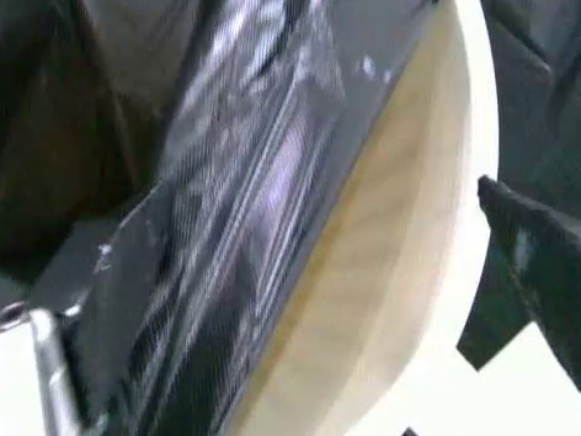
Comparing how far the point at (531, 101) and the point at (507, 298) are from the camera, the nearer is the point at (531, 101).
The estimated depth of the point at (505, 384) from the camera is 0.518 m.
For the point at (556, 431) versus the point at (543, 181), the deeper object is the point at (556, 431).
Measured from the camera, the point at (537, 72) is 0.352 m away.
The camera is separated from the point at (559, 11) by 0.333 m.
